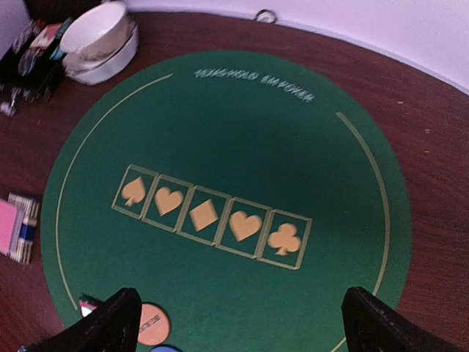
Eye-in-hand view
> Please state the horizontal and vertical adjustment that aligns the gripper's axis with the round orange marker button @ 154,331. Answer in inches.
Left by 3.7 inches / down by 6.3 inches.
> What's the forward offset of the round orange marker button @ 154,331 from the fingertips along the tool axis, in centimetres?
7.3 centimetres.
